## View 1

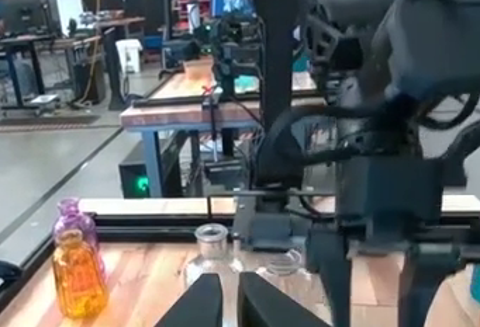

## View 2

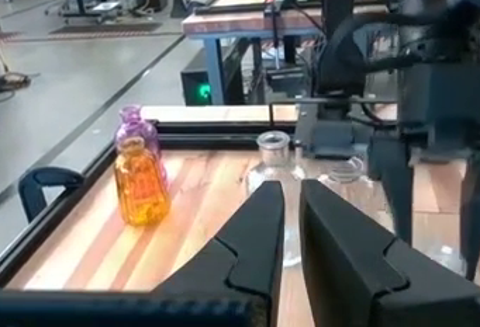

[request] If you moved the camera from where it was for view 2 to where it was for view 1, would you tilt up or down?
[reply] up
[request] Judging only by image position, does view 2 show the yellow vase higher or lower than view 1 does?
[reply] higher
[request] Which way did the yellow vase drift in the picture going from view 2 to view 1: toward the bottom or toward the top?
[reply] toward the bottom
